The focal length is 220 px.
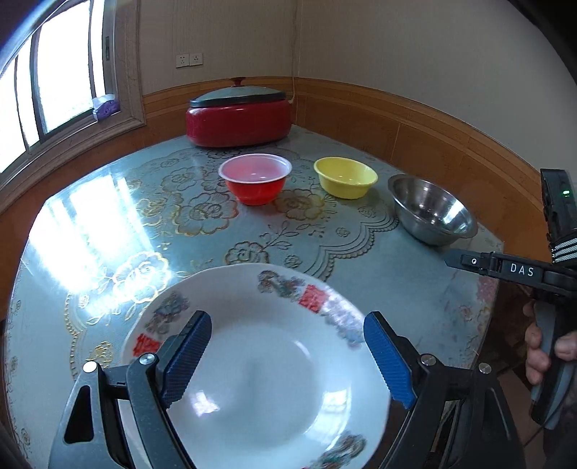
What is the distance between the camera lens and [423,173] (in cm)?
101.9

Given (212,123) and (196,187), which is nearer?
(196,187)

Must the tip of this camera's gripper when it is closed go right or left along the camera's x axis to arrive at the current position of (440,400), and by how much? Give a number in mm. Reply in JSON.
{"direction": "right", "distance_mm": 49}

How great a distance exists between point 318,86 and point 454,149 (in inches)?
39.80

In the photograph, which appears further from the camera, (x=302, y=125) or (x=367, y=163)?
(x=302, y=125)

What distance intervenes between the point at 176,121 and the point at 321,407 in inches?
58.40

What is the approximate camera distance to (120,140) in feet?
2.939

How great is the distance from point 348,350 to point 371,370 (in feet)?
0.085

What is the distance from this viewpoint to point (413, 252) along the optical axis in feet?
0.971

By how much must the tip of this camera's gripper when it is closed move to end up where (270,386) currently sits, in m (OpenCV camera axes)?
(-0.014, 0.081, 0.035)

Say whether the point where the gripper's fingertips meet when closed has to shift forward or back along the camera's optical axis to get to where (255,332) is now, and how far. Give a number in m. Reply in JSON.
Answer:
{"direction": "forward", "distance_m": 0.061}

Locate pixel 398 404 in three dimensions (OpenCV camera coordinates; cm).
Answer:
(10.6, 14.6, 15.4)

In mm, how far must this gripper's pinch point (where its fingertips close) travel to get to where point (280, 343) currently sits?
77

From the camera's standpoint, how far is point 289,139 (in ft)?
2.026

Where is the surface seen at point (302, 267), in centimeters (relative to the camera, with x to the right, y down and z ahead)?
(1.9, 1.9, 27.0)

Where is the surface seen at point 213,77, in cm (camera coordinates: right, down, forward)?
(-46.2, -109.5, 101.3)

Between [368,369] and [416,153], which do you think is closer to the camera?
[368,369]

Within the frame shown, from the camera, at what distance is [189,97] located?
1016 mm

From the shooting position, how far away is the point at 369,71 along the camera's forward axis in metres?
0.917

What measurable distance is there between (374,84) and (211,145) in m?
1.083

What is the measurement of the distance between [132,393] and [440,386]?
10.3cm

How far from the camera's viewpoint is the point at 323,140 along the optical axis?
2.066ft

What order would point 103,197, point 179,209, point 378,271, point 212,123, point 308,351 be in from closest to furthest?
point 308,351, point 378,271, point 179,209, point 103,197, point 212,123

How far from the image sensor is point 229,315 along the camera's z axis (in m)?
0.186

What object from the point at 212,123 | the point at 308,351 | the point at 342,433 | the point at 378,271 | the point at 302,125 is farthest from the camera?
the point at 302,125

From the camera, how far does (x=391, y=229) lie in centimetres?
33.1

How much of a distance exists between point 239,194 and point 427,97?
1.149m
